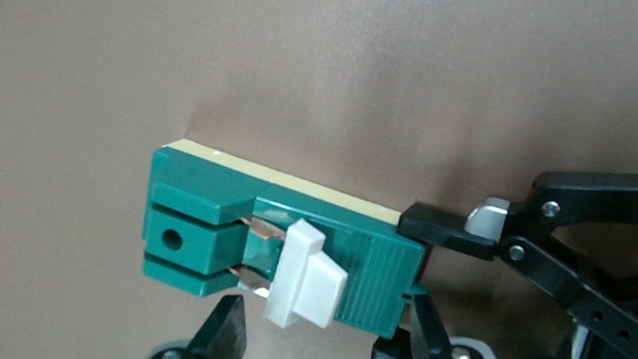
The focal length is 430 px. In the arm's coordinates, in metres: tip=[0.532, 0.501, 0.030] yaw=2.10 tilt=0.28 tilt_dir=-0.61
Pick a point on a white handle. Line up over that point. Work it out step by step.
White handle: pixel (305, 276)
Spot straight below the gripper: (330, 311)
Gap right in the image: about -0.003 m
Gap up in the image: about 0.023 m
Image right, in the arm's axes = (cos(yaw), sin(yaw)) = (cos(2.10), sin(2.10)) = (-0.505, 0.863)
Image up, in the arm's axes = (-sin(yaw), cos(yaw)) = (-0.863, -0.505)
Move = gap right * image right + gap up * image up = -0.003 * (-0.505, 0.863) + 0.023 * (-0.863, -0.505) = (-0.018, -0.014) m
New position = tip + move = (0.532, 0.501) + (-0.018, -0.014) = (0.514, 0.487) m
Length of the move = sqrt((-0.018)^2 + (-0.014)^2) = 0.023 m
Already lined up (within 0.02 m)? 0.023 >= 0.02, so no
